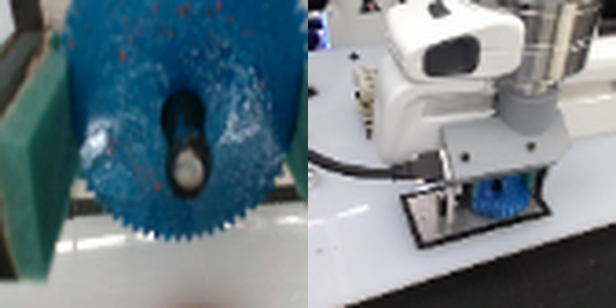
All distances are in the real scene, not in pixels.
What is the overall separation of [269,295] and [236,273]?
80mm

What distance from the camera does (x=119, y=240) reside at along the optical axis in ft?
1.211

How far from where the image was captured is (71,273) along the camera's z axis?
0.391 metres

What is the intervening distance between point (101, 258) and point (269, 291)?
27.3 centimetres

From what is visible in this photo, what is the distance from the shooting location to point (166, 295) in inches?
15.46

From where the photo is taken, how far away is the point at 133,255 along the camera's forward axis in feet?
1.236

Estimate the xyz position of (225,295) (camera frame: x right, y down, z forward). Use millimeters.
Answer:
(111, 221, 396)

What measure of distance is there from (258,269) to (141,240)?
0.621 feet

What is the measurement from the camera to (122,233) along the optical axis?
1.202ft

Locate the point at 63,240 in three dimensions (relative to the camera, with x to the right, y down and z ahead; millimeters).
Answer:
(-130, 121, 369)

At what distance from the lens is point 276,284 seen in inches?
15.49

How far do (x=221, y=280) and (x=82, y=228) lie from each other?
0.222 metres

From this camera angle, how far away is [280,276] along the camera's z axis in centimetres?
39.0

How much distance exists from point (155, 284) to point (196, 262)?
0.233 ft

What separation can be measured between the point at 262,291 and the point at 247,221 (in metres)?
0.131

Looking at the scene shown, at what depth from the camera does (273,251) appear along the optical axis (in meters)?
0.384

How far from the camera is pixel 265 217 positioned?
0.376 metres

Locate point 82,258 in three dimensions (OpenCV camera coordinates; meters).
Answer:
(-0.107, 0.152, 0.380)
